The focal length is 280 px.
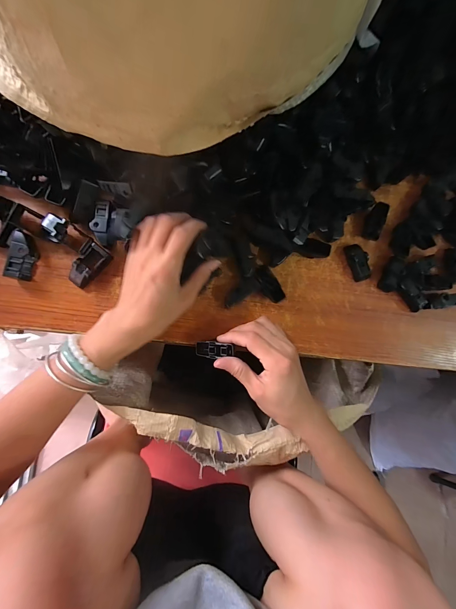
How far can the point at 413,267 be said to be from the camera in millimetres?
350

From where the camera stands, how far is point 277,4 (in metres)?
0.156

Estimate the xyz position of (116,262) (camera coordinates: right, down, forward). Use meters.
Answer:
(-0.128, -0.048, 0.318)

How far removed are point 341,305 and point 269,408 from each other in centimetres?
16.1

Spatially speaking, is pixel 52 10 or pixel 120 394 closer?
pixel 52 10

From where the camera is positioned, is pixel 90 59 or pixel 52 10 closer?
pixel 52 10

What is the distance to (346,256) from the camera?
1.159 ft

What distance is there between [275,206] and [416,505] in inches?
46.15

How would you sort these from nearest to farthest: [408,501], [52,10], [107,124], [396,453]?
[52,10] < [107,124] < [396,453] < [408,501]

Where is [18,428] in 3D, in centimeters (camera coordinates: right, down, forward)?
(-18.4, 10.9, 24.5)

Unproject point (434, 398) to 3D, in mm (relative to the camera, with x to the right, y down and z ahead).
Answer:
(457, 207, 616)

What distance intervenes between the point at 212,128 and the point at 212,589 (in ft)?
1.150

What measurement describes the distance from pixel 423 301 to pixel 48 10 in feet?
1.371

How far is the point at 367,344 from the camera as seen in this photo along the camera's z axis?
348mm

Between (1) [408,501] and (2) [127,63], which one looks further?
(1) [408,501]

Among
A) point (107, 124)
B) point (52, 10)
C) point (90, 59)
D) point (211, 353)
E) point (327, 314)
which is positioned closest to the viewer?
point (52, 10)

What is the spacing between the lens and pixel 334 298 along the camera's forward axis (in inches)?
13.74

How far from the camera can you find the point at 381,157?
0.357m

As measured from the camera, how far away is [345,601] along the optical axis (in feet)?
0.570

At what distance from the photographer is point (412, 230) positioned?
354mm

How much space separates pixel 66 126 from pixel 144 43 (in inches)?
4.32

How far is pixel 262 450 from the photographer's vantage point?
314 mm

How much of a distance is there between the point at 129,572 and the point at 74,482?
78mm
